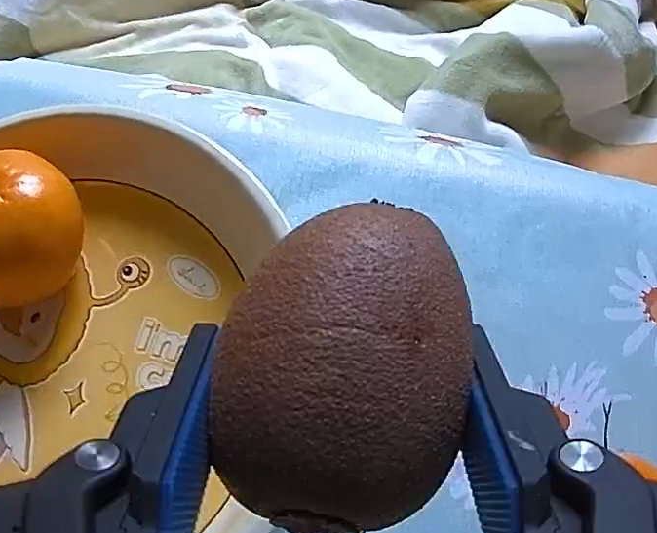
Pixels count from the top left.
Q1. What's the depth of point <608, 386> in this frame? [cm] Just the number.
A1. 20.5

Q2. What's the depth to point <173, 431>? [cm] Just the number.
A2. 8.6

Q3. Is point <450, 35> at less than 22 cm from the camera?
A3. nope

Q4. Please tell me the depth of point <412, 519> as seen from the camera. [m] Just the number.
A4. 0.186

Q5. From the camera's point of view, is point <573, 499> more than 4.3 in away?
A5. nope

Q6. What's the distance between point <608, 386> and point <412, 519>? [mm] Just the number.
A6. 88

